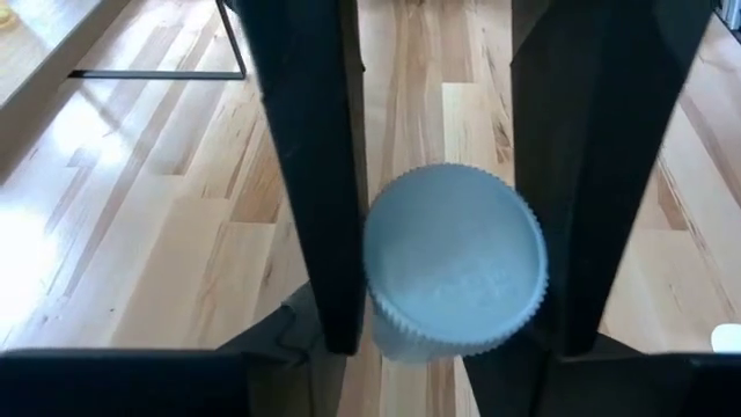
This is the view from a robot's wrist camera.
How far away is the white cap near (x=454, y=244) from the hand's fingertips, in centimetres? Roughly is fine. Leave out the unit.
5

